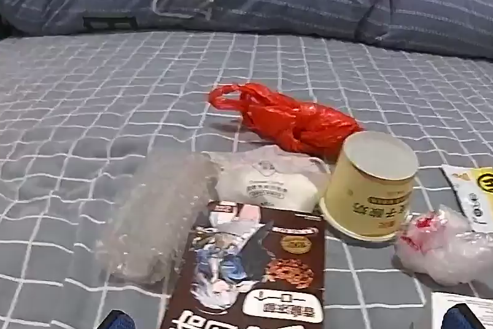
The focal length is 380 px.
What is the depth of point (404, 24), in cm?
77.4
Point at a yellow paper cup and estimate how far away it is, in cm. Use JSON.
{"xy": [368, 197], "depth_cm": 29.6}
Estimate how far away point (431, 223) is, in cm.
27.3
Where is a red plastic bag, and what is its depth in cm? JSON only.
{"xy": [302, 127], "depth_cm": 38.7}
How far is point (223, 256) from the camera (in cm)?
23.8
